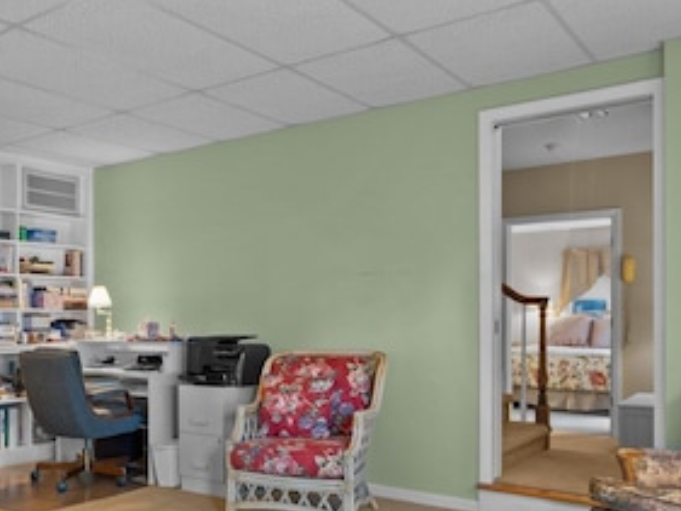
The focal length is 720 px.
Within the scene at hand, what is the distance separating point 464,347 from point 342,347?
0.82 meters

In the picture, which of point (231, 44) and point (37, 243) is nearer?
point (231, 44)

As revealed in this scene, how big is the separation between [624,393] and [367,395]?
159 inches

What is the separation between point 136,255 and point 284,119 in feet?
5.90

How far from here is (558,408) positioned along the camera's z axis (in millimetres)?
8470

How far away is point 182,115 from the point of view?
15.6ft

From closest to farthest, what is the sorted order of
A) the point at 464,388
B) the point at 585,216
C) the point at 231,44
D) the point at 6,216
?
the point at 231,44, the point at 464,388, the point at 6,216, the point at 585,216

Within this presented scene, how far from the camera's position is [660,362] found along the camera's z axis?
391 centimetres

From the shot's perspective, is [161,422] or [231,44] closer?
[231,44]

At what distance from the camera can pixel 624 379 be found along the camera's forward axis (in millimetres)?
7548

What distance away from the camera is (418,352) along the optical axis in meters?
4.63

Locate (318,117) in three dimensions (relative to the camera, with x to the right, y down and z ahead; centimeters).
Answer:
(-18, -90, 499)

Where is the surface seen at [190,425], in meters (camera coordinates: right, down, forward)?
(-1.01, 1.14, 4.64)

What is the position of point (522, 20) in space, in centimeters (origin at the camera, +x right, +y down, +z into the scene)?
(78, -104, 363)

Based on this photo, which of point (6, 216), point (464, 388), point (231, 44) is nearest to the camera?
point (231, 44)

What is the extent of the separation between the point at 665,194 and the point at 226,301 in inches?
113

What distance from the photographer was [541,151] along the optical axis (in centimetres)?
694

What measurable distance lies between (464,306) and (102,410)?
2.45m

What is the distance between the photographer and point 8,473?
478 centimetres

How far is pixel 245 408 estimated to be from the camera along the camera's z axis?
13.6ft

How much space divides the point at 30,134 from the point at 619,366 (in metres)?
5.50

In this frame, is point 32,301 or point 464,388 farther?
point 32,301

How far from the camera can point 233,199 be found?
17.8ft
